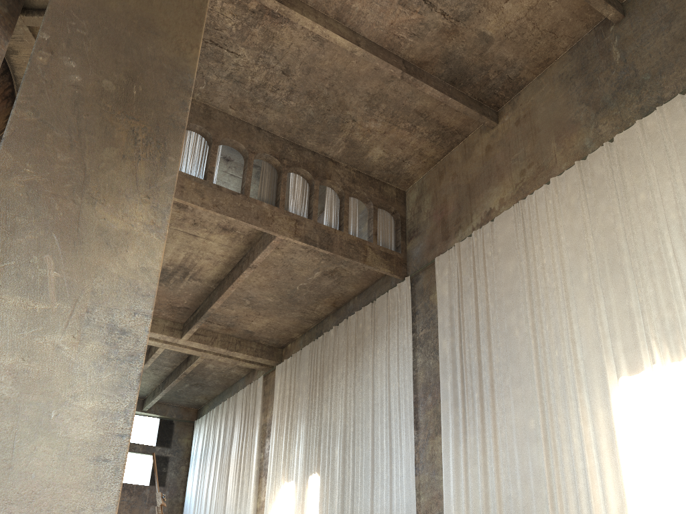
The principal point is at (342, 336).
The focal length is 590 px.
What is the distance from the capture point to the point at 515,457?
10349 millimetres

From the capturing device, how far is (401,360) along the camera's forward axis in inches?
555

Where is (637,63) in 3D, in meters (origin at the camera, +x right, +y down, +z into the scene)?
(5.16, -4.78, 10.31)

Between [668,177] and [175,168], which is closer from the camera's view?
[175,168]

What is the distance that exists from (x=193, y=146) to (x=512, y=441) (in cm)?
935

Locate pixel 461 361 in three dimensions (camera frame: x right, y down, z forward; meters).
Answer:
(2.45, 0.51, 12.18)

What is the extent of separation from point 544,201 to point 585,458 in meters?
4.92

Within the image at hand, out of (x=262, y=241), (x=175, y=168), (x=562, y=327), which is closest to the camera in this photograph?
(x=175, y=168)

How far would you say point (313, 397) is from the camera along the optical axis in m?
17.7

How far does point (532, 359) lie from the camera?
34.3 feet

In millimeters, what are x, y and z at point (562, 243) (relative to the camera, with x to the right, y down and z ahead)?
(3964, -1687, 10638)

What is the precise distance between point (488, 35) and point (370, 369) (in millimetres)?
7976

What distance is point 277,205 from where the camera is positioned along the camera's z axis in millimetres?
13802

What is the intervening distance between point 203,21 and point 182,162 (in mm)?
8500

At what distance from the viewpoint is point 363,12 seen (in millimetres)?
11291

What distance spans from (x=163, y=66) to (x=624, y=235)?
7.75 metres

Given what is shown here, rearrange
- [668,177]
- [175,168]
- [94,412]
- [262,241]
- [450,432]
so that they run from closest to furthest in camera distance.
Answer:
[94,412] < [175,168] < [668,177] < [450,432] < [262,241]

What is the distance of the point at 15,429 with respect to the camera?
320 cm

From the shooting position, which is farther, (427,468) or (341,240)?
(341,240)

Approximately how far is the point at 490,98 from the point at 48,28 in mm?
10919

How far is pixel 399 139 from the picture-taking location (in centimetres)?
1438

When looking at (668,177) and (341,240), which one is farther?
(341,240)

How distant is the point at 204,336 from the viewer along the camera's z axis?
19576 millimetres
